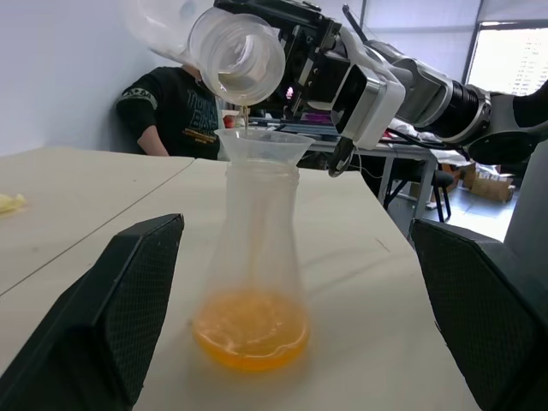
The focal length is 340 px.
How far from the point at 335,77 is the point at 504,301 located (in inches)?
7.43

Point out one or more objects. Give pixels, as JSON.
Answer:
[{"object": "funnel", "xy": [261, 144]}, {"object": "bottle", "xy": [253, 257]}]

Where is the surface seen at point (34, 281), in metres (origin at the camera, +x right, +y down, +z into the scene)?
(-0.210, 0.066, 0.295)

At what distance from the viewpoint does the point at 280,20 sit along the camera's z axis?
0.670 ft

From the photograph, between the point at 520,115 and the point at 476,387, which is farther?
the point at 520,115

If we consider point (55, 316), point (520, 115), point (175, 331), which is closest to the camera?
point (55, 316)

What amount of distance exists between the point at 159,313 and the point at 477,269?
0.072m

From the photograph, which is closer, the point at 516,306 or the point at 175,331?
the point at 516,306

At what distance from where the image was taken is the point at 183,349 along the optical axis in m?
0.231

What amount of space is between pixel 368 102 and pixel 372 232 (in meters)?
0.300

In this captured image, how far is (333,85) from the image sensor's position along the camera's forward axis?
0.737 ft

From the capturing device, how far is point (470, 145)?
36.2cm

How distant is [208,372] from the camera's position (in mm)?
216

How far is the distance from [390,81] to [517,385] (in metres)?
0.194

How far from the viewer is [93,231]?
1.320 feet

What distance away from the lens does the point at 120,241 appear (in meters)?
0.074

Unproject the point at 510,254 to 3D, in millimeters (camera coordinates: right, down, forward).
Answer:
(49, 10, 69)

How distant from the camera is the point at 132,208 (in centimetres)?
48.4
